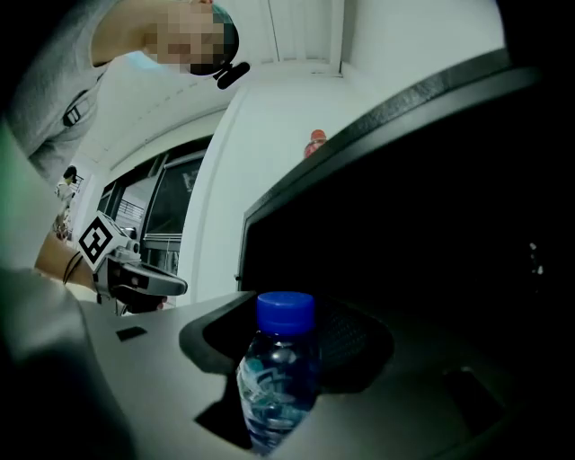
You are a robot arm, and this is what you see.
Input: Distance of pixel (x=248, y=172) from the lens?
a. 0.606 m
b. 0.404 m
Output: a.
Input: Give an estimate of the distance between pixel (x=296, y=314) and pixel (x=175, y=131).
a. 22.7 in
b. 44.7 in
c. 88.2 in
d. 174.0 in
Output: c.
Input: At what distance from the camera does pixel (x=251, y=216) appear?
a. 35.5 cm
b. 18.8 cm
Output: b.
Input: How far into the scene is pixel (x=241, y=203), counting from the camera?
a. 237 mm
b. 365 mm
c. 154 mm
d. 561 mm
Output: d.
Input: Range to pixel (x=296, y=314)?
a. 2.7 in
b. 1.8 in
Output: a.
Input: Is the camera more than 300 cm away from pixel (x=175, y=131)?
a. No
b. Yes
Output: a.
